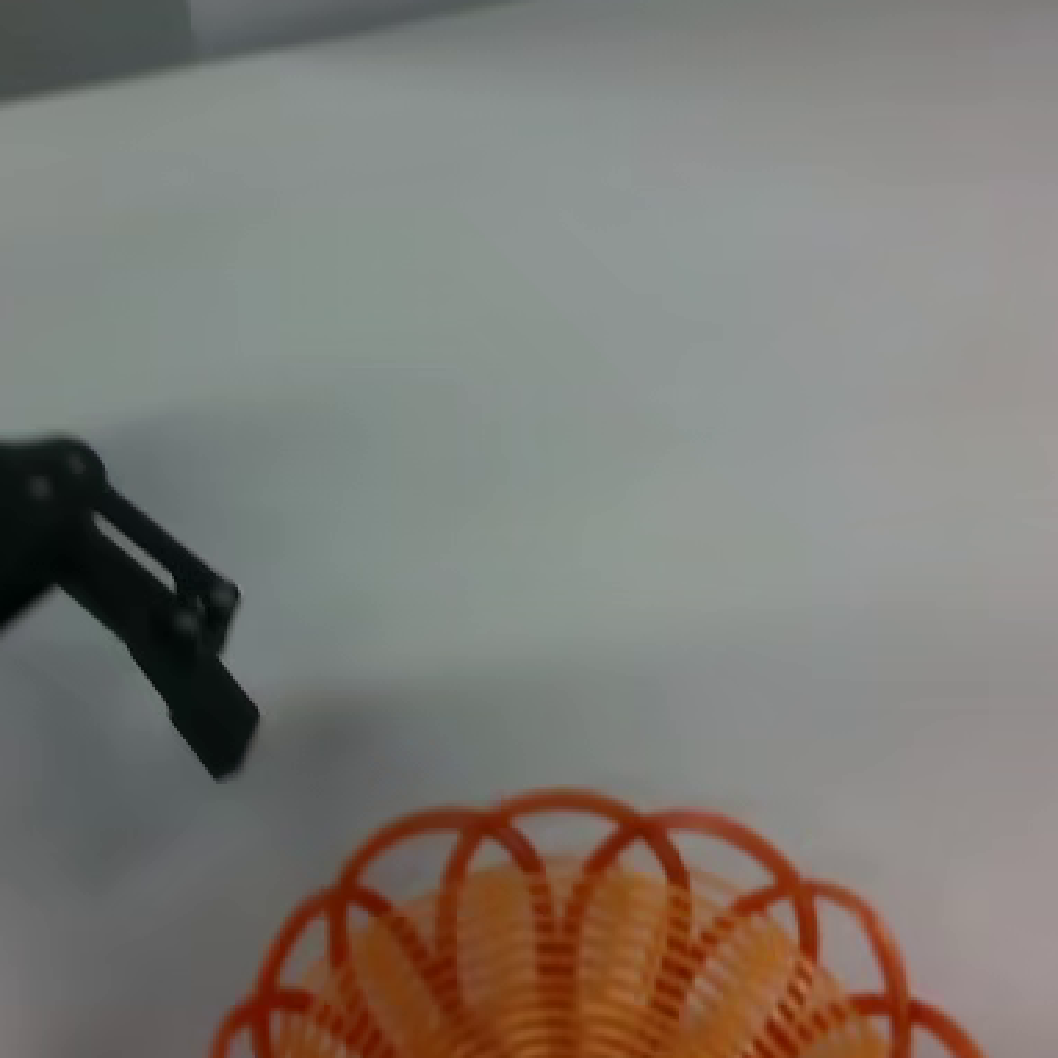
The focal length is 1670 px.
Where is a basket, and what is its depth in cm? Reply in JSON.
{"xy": [405, 1028], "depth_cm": 31.5}
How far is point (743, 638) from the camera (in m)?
0.404
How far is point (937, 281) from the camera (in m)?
0.507
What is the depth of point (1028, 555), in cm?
41.1
